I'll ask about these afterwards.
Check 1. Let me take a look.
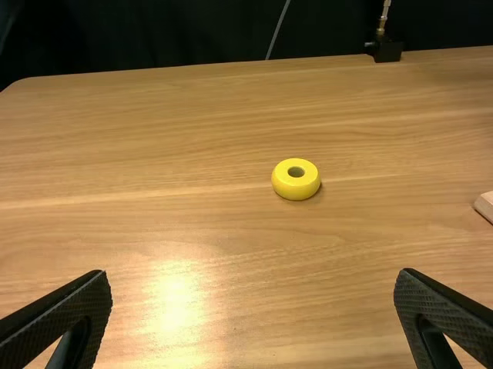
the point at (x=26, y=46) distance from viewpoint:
59.1 centimeters
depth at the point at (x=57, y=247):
26.4 centimeters
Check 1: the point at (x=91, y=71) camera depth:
70.5 centimeters
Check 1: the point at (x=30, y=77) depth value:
60.8 centimeters
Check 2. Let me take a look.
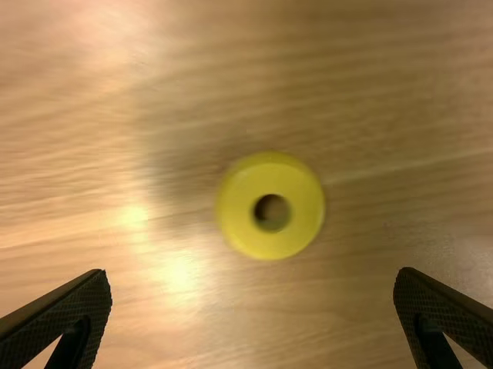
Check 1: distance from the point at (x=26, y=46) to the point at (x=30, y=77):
5.8 centimeters
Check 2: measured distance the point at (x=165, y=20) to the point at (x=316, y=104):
7.3 centimeters
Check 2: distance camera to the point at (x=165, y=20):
12.5 centimeters
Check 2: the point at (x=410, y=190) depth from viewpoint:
14.5 centimeters
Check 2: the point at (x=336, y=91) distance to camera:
13.4 centimeters
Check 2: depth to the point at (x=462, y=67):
13.4 centimeters
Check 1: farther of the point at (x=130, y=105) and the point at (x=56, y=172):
the point at (x=130, y=105)
